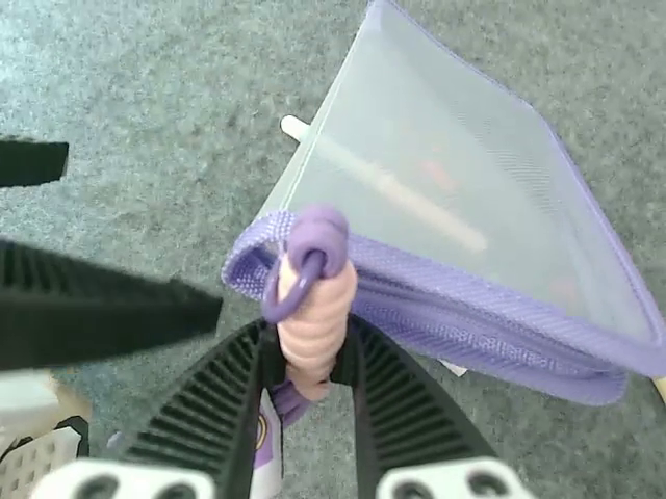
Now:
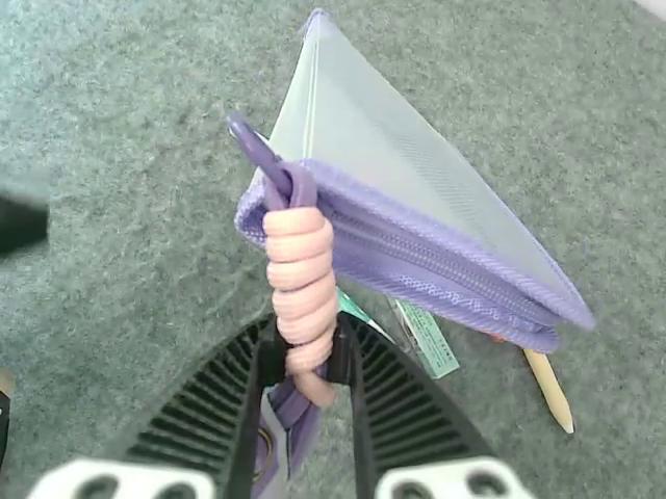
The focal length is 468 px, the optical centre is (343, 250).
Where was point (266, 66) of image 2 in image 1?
[315, 52]
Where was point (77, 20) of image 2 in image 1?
[119, 29]
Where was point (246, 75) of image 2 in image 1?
[294, 65]
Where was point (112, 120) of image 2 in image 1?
[162, 129]
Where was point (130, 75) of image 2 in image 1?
[176, 80]
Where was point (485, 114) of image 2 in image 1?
[567, 77]
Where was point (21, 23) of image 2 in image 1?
[65, 40]
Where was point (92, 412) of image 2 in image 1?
hidden
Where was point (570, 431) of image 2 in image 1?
out of view
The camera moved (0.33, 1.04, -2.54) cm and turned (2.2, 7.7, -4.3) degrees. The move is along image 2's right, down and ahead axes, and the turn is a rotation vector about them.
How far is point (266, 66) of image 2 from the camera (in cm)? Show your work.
Match in image 1: (315, 52)
Lens distortion: small
Without the rotation = (315, 52) rotated by (-2.2, -7.7, 4.3) degrees = (266, 66)
Parallax in x = 266 - 266 = 0 px, too small to triangulate
Depth by eye ≈ 33.0 cm
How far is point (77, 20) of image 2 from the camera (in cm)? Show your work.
Match in image 1: (119, 29)
Lens distortion: small
Without the rotation = (119, 29) rotated by (-2.2, -7.7, 4.3) degrees = (59, 16)
Parallax in x = 59 - 77 = -18 px
Pixels from centre = 59 - 343 = -284 px
Depth = (focal length * move right - pixels from centre * move ahead) / parallax = (468 * 0.33 - (-284) * (-2.54)) / (-18) = (154.44 - 721.36) / (-18) = -566.92 / (-18) = 31.5 cm
